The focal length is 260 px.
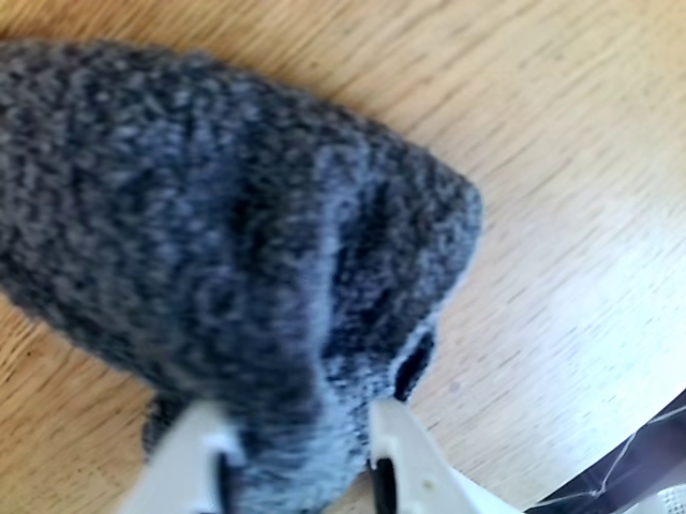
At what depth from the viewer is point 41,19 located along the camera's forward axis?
0.087 meters
